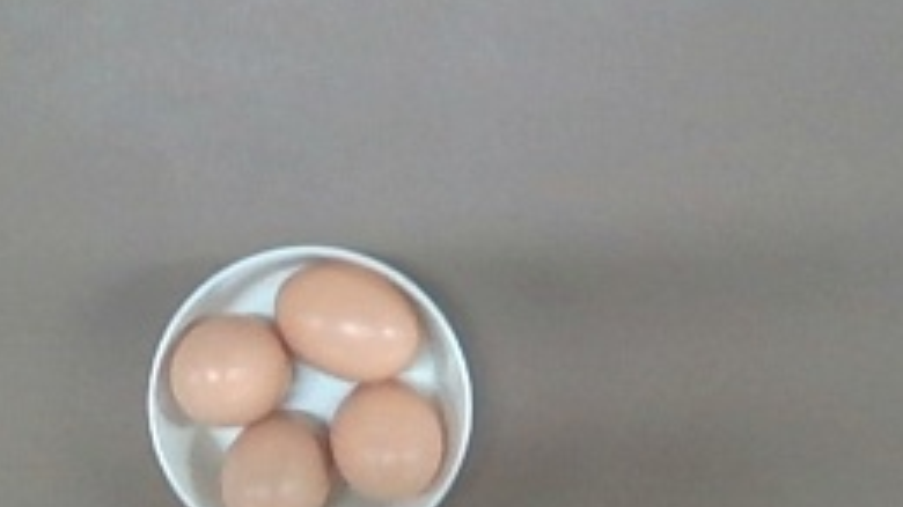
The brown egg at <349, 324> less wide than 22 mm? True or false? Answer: false
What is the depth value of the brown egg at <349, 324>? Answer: 494 mm
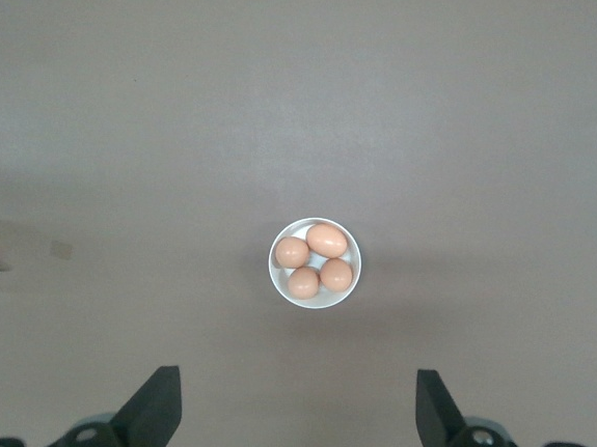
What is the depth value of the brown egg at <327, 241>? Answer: 518 mm
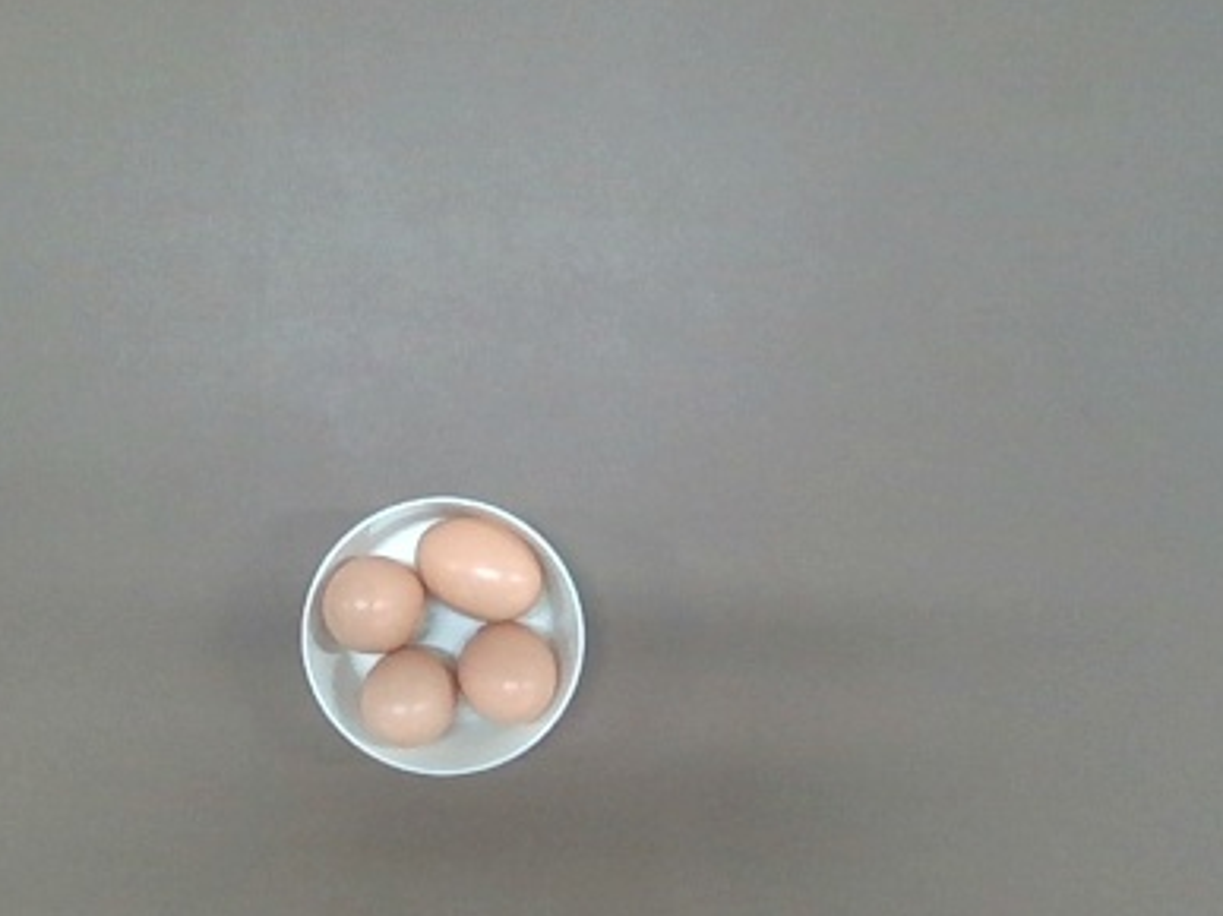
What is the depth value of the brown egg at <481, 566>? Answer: 516 mm
